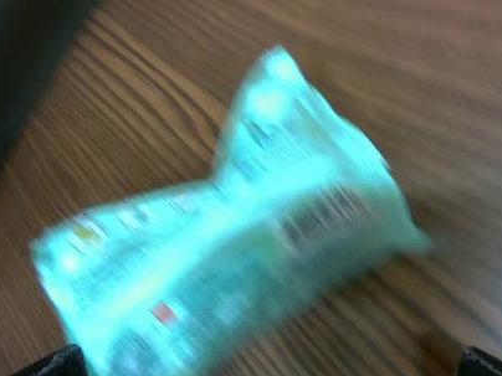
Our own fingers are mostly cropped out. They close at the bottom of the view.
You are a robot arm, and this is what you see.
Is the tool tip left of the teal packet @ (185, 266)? No.
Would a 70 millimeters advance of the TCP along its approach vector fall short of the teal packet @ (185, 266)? No.
